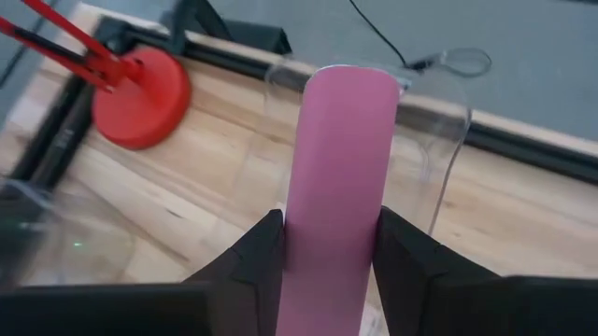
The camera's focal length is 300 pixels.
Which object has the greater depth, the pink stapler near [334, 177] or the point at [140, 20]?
The point at [140, 20].
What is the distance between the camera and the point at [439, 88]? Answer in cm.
Its depth is about 32.7 cm.
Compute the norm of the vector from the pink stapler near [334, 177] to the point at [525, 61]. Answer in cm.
approx 141.1 cm
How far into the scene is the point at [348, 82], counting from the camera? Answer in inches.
Approximately 3.8 in.
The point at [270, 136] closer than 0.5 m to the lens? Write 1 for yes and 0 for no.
1
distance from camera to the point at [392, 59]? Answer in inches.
It's roughly 50.6 in from the lens.
